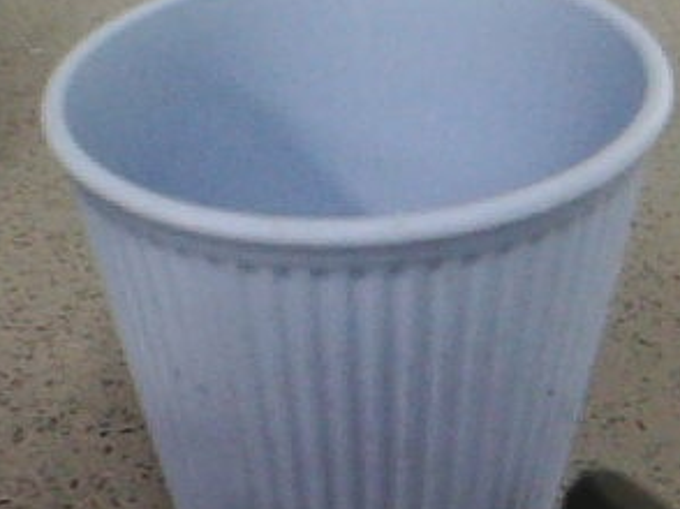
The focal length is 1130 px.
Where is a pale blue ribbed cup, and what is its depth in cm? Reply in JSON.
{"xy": [357, 174], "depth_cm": 20.0}
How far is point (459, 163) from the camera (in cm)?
19.2
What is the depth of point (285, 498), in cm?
15.3
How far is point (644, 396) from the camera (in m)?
0.25
